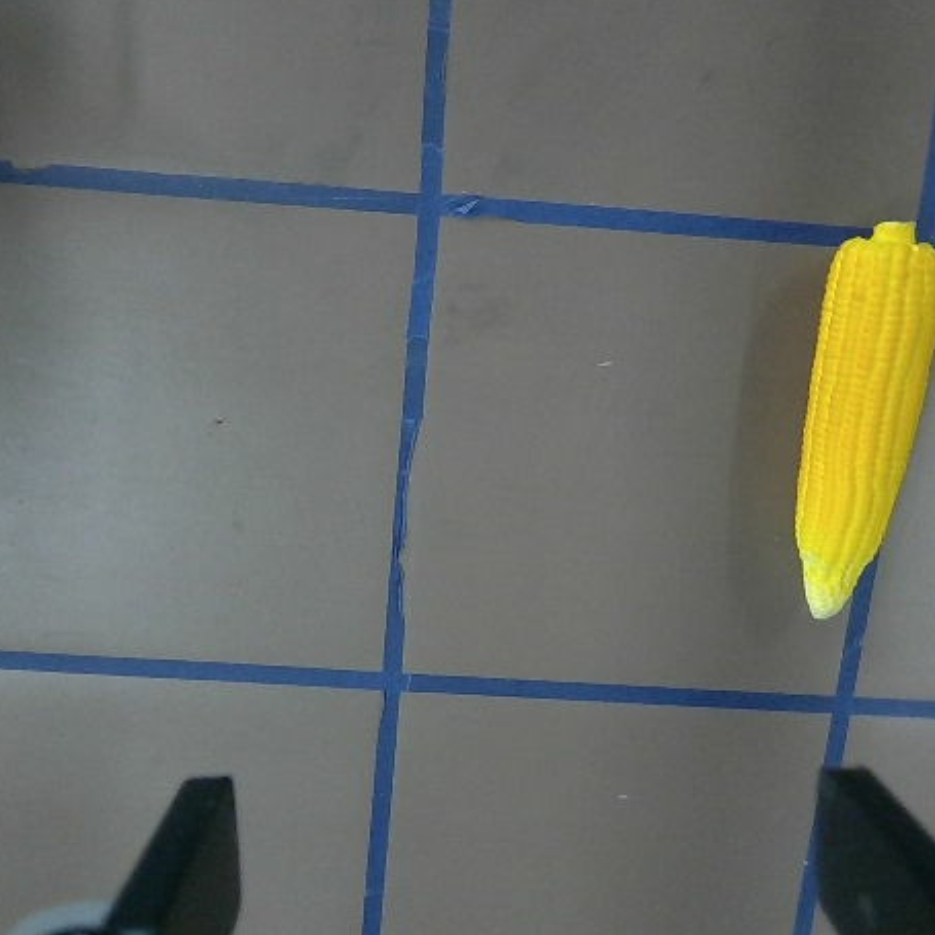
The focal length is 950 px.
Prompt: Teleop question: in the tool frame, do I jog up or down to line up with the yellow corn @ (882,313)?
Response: It's up.

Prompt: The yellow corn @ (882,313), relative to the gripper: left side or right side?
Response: Going by the photo, right.

